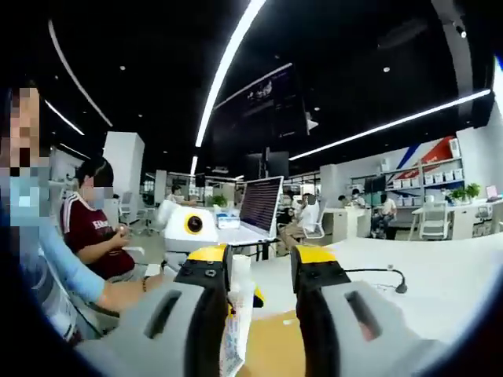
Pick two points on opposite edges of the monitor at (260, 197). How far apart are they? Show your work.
True span ≈ 22.7 cm
Endpoints: (254, 226), (265, 178)
Span in the image = √((265 − 254)² + (226 − 178)²) = 49 px
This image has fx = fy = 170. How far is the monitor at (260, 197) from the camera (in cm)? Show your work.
Distance = focal length × true span ÷ span in the image = 170 × 22.7 ÷ 49 = 78.8 cm
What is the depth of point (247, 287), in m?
0.10
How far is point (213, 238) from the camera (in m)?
0.20
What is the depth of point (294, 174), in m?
5.86
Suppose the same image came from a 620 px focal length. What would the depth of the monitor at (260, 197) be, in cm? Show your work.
Distance = focal length × true span ÷ span in the image = 620 × 22.7 ÷ 49 = 287.2 cm
